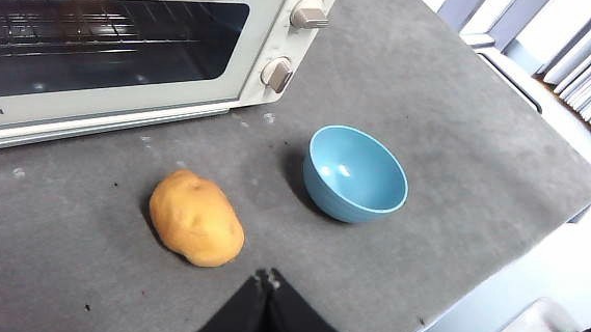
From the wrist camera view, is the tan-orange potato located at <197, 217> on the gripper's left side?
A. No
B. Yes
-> B
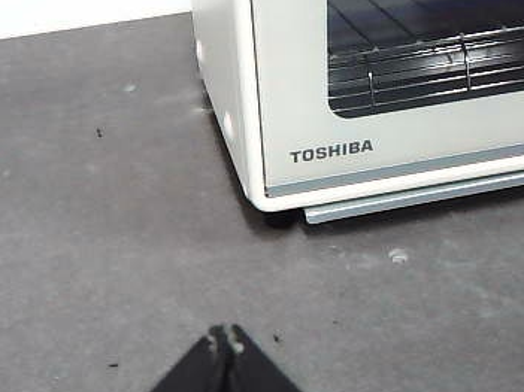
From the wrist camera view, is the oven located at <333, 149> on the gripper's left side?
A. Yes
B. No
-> B
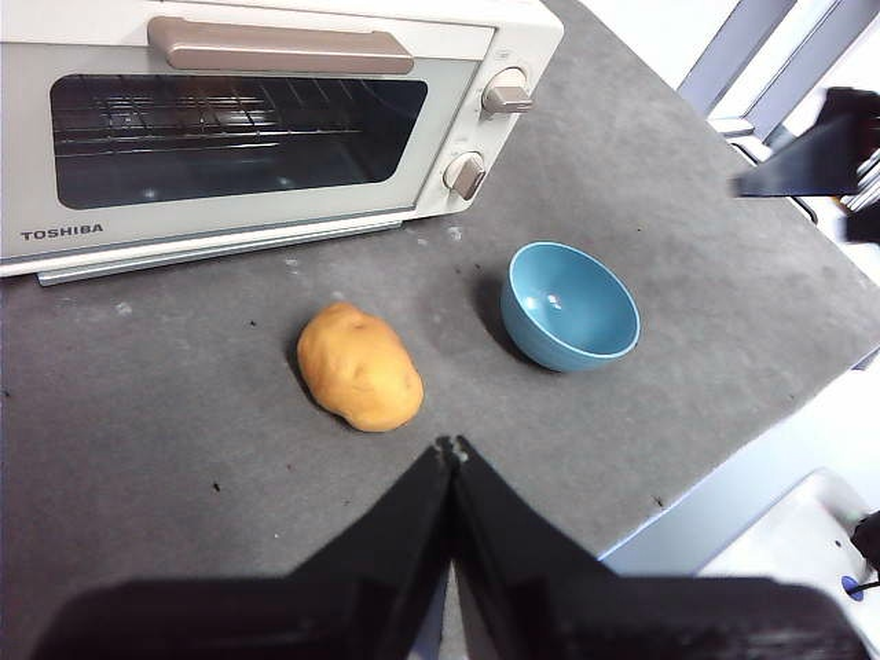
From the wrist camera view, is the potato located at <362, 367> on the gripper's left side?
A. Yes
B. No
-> A
